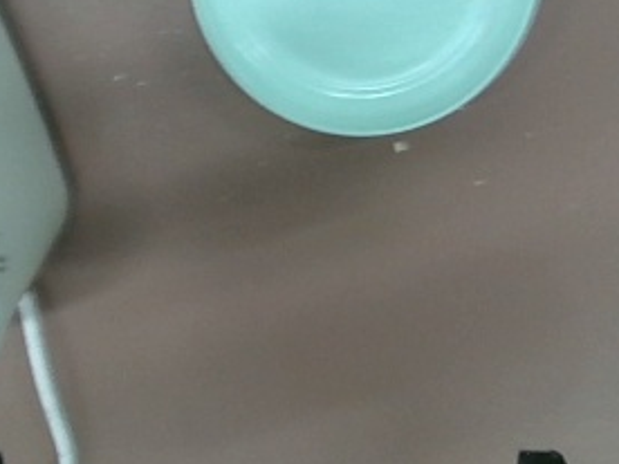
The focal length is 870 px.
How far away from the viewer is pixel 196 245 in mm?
569

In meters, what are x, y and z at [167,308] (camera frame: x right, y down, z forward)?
(-0.094, 0.049, 0.587)

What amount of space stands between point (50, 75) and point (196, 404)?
248 millimetres

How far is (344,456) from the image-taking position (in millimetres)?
642

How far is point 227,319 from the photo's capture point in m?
0.593

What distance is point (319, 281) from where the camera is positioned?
1.917ft

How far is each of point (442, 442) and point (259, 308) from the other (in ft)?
0.564

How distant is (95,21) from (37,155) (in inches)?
3.45

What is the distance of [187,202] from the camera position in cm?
55.7

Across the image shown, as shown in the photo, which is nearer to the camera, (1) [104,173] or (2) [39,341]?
(1) [104,173]

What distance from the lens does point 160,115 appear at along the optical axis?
20.95 inches

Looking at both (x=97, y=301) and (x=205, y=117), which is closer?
(x=205, y=117)

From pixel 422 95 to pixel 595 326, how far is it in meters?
0.215

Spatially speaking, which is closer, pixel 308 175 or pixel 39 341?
pixel 308 175

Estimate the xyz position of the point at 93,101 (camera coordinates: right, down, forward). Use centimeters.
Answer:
(-13.2, -8.0, 52.6)

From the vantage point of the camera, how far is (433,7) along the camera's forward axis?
504 mm

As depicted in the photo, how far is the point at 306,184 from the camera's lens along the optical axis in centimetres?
55.6

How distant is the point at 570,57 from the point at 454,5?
0.278 feet

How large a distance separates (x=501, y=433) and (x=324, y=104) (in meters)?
0.284

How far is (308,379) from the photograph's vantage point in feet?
2.018

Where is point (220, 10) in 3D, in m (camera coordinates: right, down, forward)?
(-0.051, -0.129, 0.493)
